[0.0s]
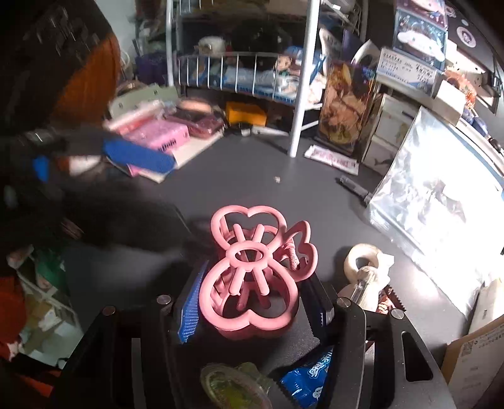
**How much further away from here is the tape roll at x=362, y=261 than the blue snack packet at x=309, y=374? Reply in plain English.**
I'd say 6.7cm.

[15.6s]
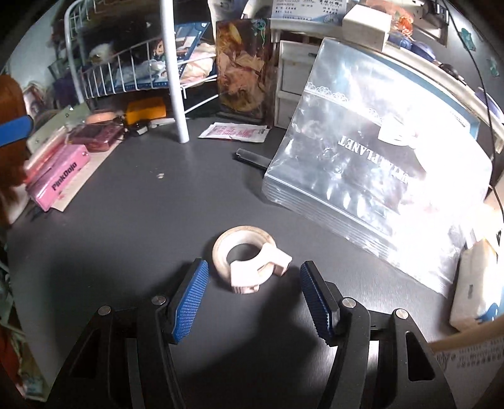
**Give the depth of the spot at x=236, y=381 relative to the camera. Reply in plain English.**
It's roughly 8.2cm from the lens.

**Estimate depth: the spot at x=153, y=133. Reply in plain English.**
Looks like 24.7cm.

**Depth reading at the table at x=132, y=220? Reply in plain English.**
About 15.0cm.

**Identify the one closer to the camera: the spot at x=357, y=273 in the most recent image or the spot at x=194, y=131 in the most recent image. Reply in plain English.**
The spot at x=357, y=273 in the most recent image, by the look of it.

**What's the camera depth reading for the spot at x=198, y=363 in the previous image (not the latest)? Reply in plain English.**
Roughly 9.6cm.

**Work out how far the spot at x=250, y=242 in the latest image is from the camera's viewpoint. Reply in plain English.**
Roughly 13.6cm.

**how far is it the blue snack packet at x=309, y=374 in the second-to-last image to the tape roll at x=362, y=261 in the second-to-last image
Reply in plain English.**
10.8cm or so.

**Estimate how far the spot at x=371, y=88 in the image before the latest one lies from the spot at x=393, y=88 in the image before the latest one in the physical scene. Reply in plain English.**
It's about 3.7cm.

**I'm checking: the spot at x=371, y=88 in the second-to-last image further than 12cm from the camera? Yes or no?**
yes

